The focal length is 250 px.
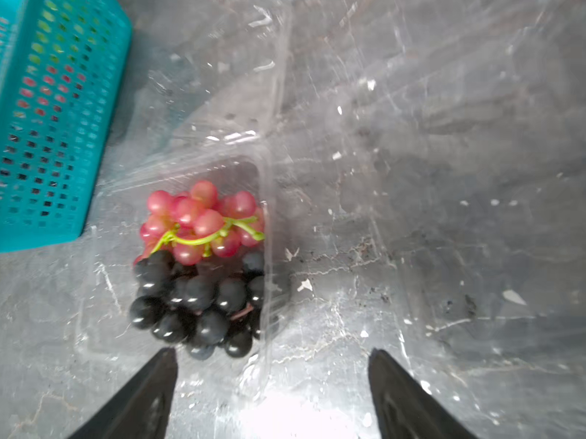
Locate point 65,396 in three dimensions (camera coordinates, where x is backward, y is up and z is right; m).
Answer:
(-0.261, -0.188, -0.259)

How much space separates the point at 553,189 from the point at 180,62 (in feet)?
1.06

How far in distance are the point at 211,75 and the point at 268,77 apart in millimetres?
70

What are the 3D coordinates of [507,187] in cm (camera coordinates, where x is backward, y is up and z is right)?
(-14.1, 1.6, 11.4)

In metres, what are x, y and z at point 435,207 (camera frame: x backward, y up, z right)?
(-0.152, 0.006, 0.083)

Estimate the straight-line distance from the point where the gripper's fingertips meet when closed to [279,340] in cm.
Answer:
8.7

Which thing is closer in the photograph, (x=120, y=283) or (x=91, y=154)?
(x=120, y=283)

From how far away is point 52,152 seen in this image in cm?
24.5

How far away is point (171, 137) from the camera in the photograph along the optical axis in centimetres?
25.3

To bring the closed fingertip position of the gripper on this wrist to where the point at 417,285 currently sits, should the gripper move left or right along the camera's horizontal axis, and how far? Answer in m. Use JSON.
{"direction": "right", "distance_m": 0.078}

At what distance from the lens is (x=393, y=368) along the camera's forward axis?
3.29 inches

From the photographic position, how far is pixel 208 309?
140 mm

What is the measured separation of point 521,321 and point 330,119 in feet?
0.51

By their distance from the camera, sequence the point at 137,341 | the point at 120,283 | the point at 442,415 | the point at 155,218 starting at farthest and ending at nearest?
1. the point at 120,283
2. the point at 137,341
3. the point at 155,218
4. the point at 442,415

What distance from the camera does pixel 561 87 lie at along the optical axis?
13.9 cm

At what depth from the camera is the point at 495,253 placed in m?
0.14

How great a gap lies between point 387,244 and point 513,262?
0.196 ft

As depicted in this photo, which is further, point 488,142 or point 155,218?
point 155,218

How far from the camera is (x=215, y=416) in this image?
18.6 centimetres

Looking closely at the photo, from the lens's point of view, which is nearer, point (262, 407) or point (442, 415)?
point (442, 415)

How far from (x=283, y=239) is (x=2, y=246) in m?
0.28

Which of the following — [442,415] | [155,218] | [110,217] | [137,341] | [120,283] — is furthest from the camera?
[110,217]

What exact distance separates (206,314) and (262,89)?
6.94 inches

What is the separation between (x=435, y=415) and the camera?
0.217ft

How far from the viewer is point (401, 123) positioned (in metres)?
0.17

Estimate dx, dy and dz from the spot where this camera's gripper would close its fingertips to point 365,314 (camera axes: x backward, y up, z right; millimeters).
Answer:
(-63, -5, 51)

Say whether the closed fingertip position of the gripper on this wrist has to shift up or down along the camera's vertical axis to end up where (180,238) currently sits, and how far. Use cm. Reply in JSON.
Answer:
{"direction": "up", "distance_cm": 4.0}
